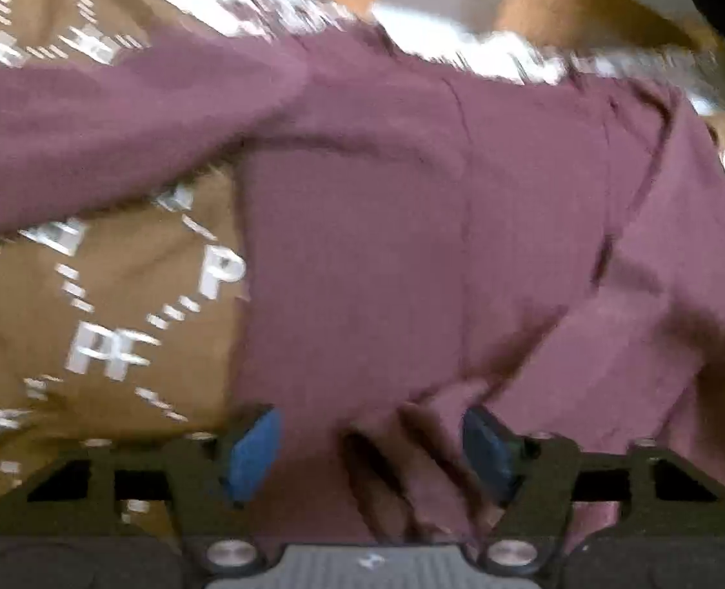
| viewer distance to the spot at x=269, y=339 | 7.8 inches |
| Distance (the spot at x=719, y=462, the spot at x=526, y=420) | 5.5 inches |
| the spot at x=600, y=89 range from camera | 14.7 inches |
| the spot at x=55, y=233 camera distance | 7.7 inches |
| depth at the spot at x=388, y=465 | 6.9 inches |
